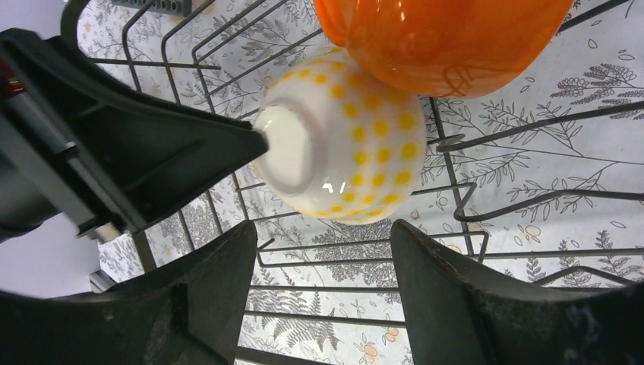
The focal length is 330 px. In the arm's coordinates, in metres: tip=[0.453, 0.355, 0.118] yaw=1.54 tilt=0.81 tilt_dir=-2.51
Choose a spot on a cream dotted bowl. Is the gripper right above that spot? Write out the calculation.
Cream dotted bowl: pixel (341, 123)
Spot straight below the gripper: (362, 203)
Error right in the image ≈ -0.008 m
Error up in the image ≈ 0.044 m
Image right, in the arm's axes = (cos(yaw), sin(yaw)) = (cos(1.54), sin(1.54)) = (0.031, 1.000)
Image up, in the arm's axes = (-sin(yaw), cos(yaw)) = (-1.000, 0.031)
Move = error right * image right + error up * image up = -0.008 * (0.031, 1.000) + 0.044 * (-1.000, 0.031) = (-0.044, -0.007) m
Goal = tip + move = (0.453, 0.355) + (-0.044, -0.007) = (0.409, 0.348) m
Distance to move = sqrt((-0.044)^2 + (-0.007)^2) = 0.045 m
Lined up (within 0.02 m)? 0.045 >= 0.02, so no
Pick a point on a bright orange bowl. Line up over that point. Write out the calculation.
Bright orange bowl: pixel (441, 47)
Spot straight below the gripper: (362, 203)
Error right in the image ≈ 0.045 m
Error up in the image ≈ 0.073 m
Image right, in the arm's axes = (cos(yaw), sin(yaw)) = (cos(1.54), sin(1.54)) = (0.031, 1.000)
Image up, in the arm's axes = (-sin(yaw), cos(yaw)) = (-1.000, 0.031)
Move = error right * image right + error up * image up = 0.045 * (0.031, 1.000) + 0.073 * (-1.000, 0.031) = (-0.072, 0.047) m
Goal = tip + move = (0.453, 0.355) + (-0.072, 0.047) = (0.381, 0.402) m
Distance to move = sqrt((-0.072)^2 + 0.047^2) = 0.086 m
Lined up before moving (within 0.02 m)? 0.086 >= 0.02, so no
